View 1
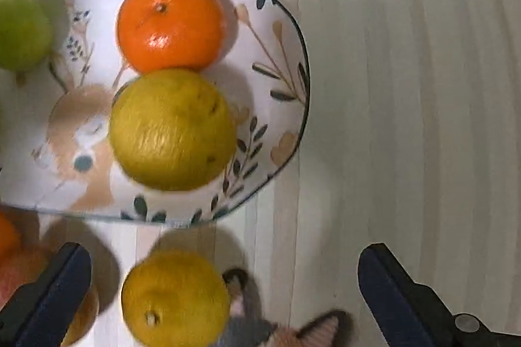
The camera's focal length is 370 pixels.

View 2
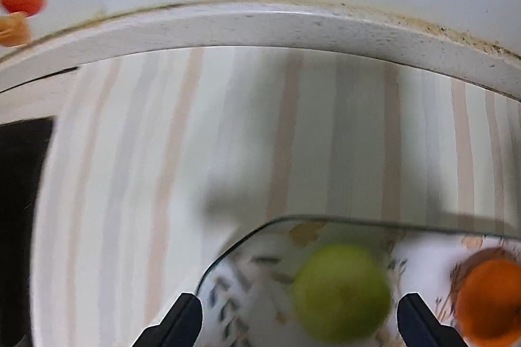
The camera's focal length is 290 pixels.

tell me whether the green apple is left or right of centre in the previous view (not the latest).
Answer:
Left
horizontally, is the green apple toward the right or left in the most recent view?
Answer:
Right
